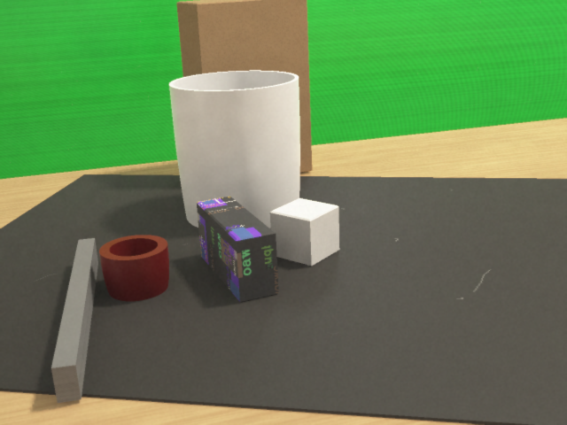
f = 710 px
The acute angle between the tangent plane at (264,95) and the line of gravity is 0 deg.
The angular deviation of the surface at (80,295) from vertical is 90 deg.
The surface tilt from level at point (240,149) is 89 deg.
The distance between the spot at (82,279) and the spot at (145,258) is 0.032 metres.
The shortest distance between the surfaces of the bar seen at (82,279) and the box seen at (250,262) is 0.058 metres.
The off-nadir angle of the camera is 71 deg.
